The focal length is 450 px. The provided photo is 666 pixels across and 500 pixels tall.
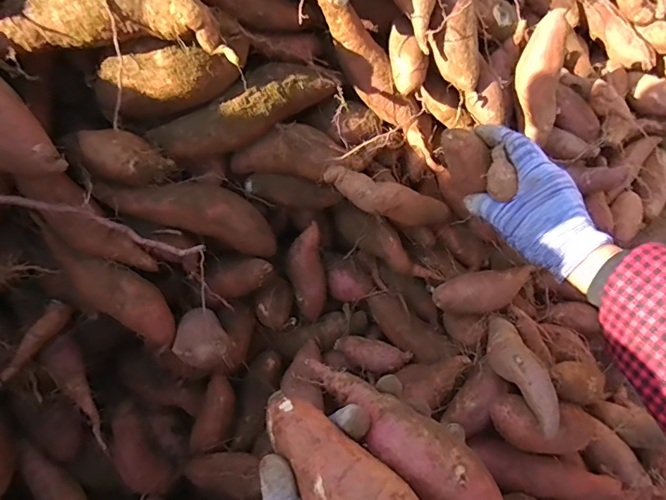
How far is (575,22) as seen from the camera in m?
0.585

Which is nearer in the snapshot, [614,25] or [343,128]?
[343,128]

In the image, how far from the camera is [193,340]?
1.370 ft

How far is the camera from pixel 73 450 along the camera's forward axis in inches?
18.16

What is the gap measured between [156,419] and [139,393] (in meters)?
0.033

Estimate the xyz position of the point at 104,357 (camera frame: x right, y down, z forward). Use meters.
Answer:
(-0.229, 0.109, 0.479)

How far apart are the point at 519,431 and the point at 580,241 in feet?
0.535

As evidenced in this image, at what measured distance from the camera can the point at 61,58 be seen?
42.6 centimetres

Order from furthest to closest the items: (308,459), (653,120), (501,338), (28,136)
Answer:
(653,120) > (501,338) > (28,136) > (308,459)

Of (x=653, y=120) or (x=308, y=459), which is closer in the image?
(x=308, y=459)

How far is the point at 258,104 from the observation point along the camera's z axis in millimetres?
436

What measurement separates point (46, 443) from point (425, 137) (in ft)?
1.595

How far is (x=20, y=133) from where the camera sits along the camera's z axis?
0.356 m

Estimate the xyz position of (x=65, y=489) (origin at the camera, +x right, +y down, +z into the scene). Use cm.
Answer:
(-24.5, 22.1, 44.0)

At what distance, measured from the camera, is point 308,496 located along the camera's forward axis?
259mm

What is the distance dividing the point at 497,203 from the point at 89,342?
1.371 feet

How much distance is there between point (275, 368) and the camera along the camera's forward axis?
0.497 metres

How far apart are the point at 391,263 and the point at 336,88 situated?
19.5 centimetres

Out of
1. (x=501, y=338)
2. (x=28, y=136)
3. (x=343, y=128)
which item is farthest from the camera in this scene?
(x=343, y=128)

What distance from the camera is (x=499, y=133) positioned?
0.383 meters

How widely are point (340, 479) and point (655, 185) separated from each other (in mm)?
542

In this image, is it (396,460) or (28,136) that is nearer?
(396,460)

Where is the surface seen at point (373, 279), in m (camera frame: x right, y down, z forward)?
(0.048, 0.034, 0.522)
